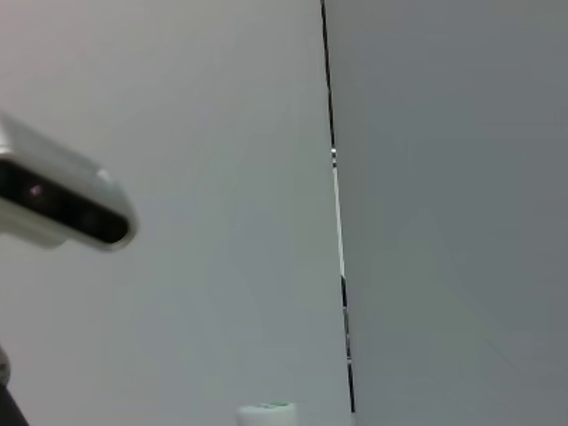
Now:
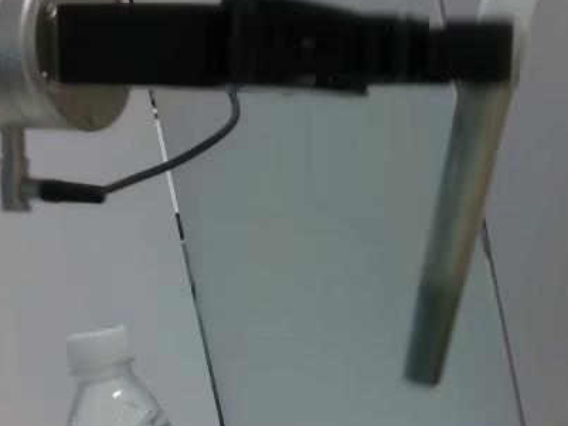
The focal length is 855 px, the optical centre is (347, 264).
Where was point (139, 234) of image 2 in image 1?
[306, 296]
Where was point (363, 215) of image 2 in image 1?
[536, 310]
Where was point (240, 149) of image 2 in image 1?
[415, 226]
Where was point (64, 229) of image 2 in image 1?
[237, 284]
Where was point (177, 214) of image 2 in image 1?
[344, 280]
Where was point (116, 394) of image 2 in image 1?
out of view
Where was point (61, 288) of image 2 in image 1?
[227, 340]
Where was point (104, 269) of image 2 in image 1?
[268, 327]
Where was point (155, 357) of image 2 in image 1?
[305, 419]
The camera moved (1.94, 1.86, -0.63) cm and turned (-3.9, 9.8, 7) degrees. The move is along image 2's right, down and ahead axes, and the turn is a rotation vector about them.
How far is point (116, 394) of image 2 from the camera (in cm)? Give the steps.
Same point in image 1: out of view, so can't triangulate
Estimated depth: about 44.3 cm
